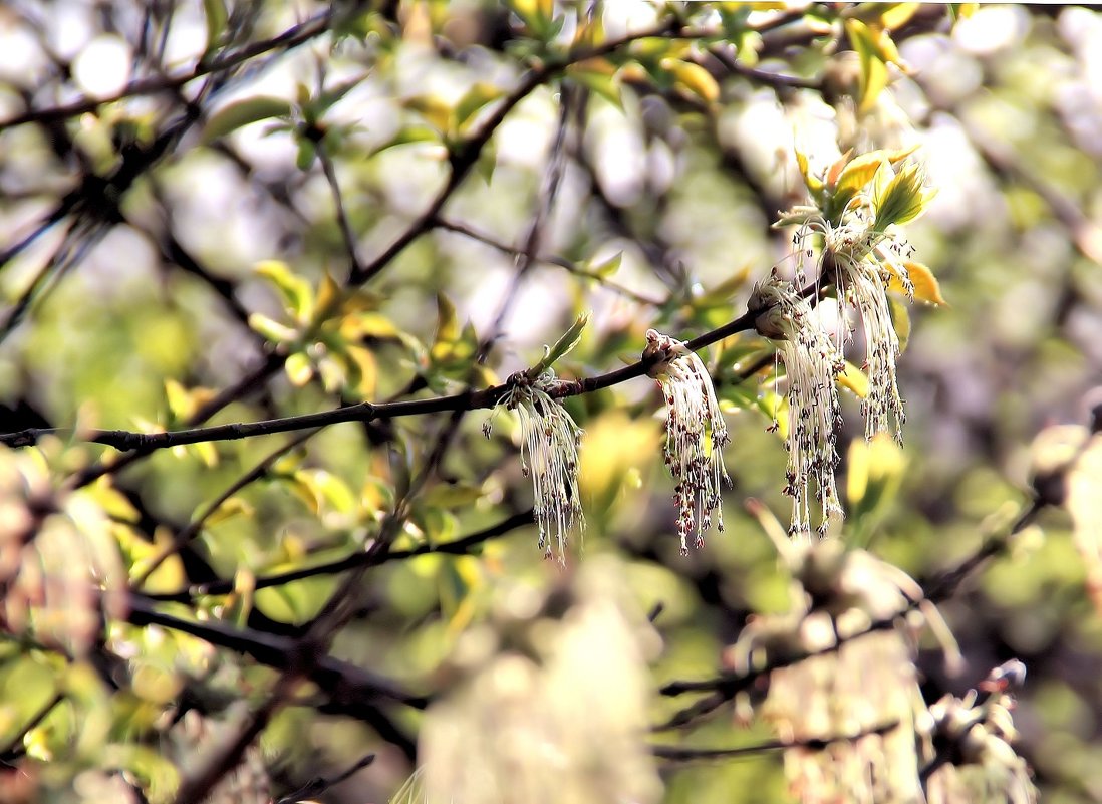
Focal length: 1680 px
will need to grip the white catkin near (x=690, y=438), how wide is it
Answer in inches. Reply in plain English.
Maybe 0.4 inches.
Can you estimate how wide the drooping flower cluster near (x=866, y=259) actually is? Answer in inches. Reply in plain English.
About 0.8 inches, judging by the image.
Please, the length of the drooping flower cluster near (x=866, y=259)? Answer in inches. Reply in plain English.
1.9 inches or so.
